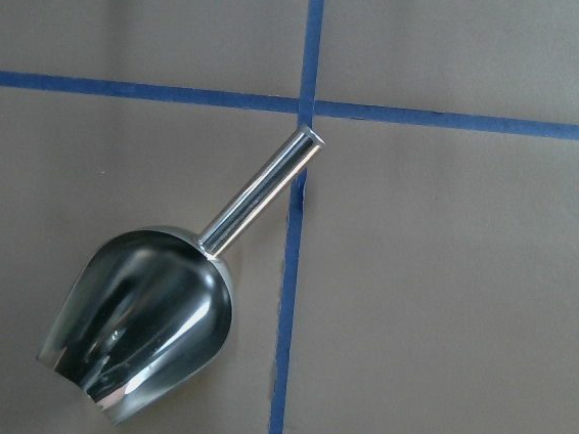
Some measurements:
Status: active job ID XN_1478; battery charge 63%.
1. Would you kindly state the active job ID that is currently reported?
The active job ID is XN_1478.
2. Could you estimate how far the surface at (300, 292) is from the camera? A rough figure will do. Tell me briefly.
Close to 331 millimeters.
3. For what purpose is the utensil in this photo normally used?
It is normally used for scooping up and transferring loose items such as ice, flour or grain.
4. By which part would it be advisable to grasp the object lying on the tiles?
By its cylindrical handle.
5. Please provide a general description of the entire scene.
A shiny metal scoop with a straight cylindrical handle lies on a grey tiled surface, towards the left of the view. Blue lines run between the tiles and cross near the end of the handle. No other objects are visible on the surface.
6. Between the steel scoop near (144, 317) and the surface at (418, 340), what's the distance? A rough figure will do. Tell me briefly.
Best guess: 188 millimeters.
